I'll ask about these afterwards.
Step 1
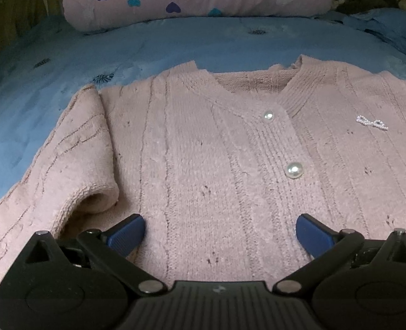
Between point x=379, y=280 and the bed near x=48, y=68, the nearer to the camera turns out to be point x=379, y=280.
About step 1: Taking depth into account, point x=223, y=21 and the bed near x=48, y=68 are 47.0 cm apart.
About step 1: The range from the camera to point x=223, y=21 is 53.6 cm.
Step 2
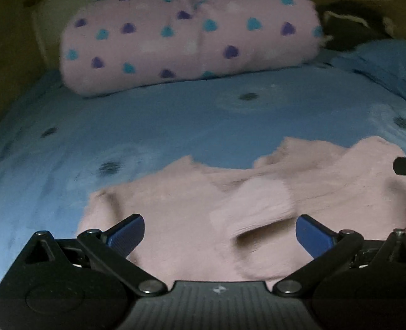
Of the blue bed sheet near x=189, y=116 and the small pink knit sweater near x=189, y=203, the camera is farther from the blue bed sheet.
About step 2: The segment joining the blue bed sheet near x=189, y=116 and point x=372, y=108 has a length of 41.7 cm.
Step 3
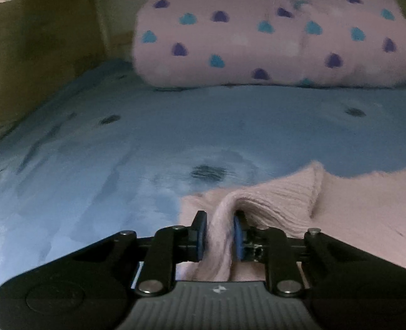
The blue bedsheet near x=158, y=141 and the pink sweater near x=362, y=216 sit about 34.9 cm from each other.
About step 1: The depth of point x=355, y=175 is 15.7 cm.
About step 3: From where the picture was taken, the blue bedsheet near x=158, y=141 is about 42.4 cm away.
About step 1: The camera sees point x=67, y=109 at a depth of 21.8 cm.
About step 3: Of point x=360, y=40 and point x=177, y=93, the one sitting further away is point x=177, y=93.
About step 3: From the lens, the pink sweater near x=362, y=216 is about 17.9 cm away.
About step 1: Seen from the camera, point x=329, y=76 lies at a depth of 24.4 cm.
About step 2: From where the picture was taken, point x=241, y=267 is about 21.4 cm away.
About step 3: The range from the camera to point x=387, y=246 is 14.0 cm.
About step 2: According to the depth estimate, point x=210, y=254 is 23.3 cm from the camera.
